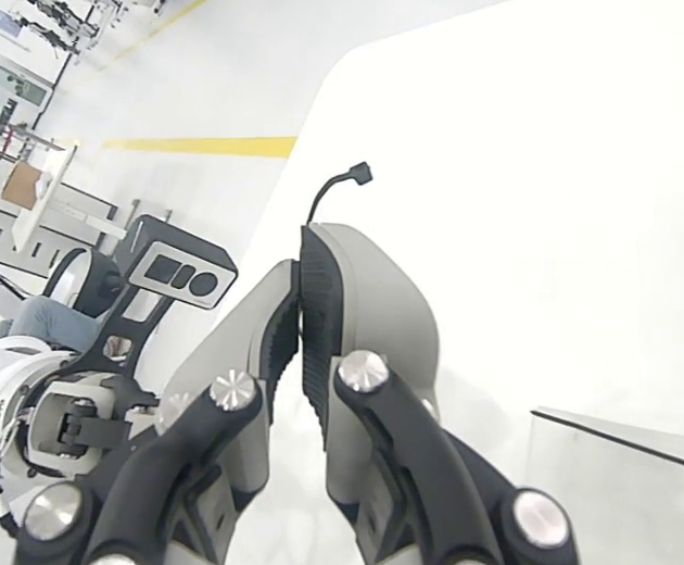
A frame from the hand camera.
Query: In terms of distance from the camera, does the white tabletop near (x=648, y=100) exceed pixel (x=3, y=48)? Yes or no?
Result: No
